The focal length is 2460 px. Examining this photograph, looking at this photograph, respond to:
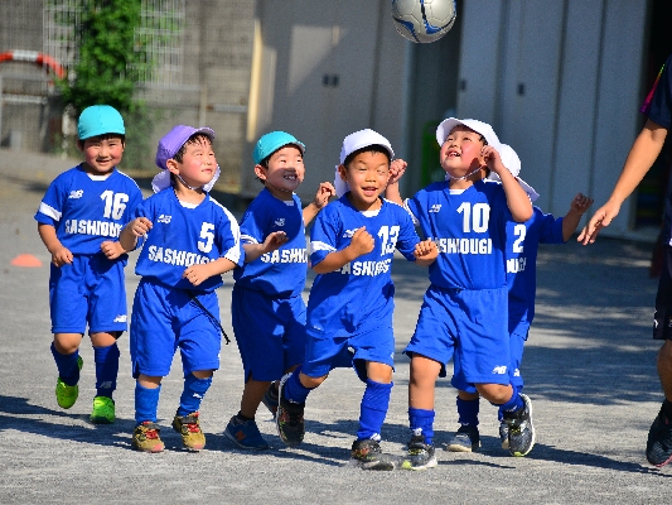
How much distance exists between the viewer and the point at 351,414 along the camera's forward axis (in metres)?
13.6

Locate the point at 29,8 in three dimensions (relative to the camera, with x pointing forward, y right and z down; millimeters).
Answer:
(47911, -5967, -4752)

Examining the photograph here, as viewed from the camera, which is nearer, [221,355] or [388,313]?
[388,313]

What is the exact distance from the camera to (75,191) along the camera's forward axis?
13.3 m

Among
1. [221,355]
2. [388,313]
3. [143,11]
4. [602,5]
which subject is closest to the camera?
[388,313]

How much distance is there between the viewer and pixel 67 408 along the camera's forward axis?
13345mm

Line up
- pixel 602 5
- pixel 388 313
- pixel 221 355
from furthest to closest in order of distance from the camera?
pixel 602 5, pixel 221 355, pixel 388 313

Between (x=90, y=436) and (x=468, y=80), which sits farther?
(x=468, y=80)

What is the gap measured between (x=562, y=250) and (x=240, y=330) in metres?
19.9

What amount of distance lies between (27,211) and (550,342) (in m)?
17.1

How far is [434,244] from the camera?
11.2 metres

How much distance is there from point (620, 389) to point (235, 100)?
32492 mm

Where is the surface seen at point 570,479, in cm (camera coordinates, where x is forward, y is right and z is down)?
(1073, 102, 99)

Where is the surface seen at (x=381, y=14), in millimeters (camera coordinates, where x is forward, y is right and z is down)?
(36340, 671, -3514)

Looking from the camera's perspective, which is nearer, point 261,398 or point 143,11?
point 261,398

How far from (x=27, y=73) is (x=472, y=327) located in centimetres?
3678

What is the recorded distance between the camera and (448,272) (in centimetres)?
1142

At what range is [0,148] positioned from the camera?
45.1 metres

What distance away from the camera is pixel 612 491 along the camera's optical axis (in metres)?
10.3

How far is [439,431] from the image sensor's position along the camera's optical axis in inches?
507

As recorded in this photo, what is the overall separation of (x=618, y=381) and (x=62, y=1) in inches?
1217

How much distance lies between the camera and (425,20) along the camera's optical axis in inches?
711

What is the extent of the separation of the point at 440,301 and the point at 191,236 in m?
1.25
